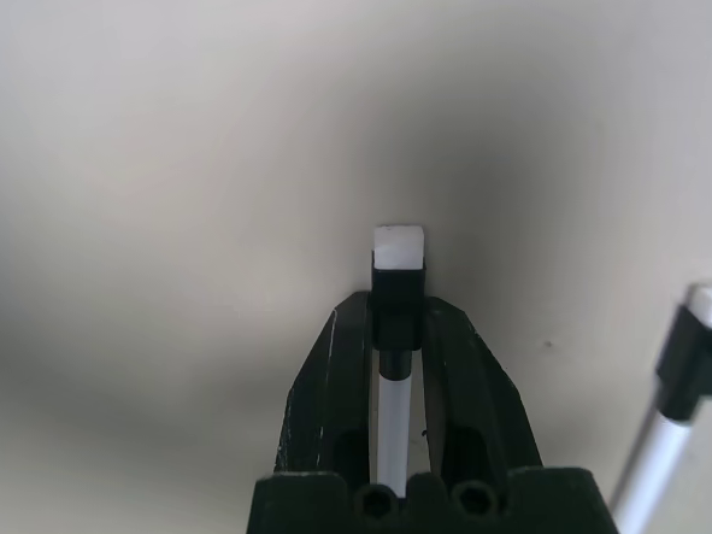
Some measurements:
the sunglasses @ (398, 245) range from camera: 4.6 in
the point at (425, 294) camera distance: 4.8 in
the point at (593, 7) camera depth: 3.7 in
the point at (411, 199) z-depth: 4.4 in
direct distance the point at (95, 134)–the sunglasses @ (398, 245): 2.9 in
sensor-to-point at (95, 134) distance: 4.2 in
